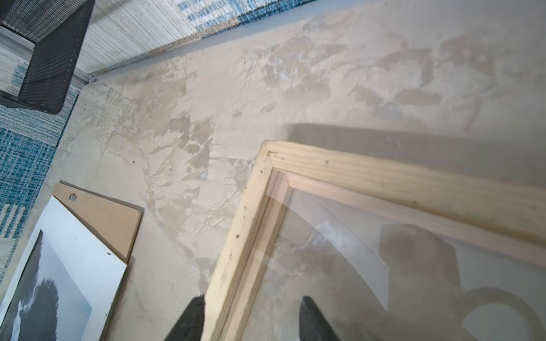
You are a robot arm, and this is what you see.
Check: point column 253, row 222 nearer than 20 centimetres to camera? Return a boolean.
true
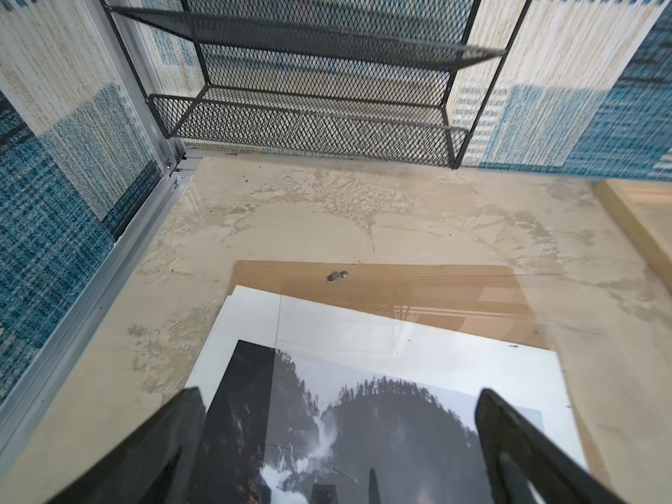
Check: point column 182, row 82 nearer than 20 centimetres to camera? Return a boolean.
false
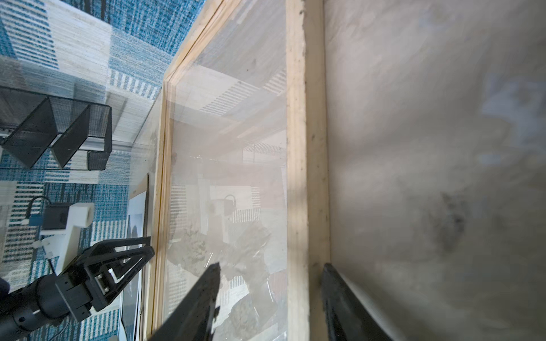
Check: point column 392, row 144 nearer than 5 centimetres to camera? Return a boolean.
false
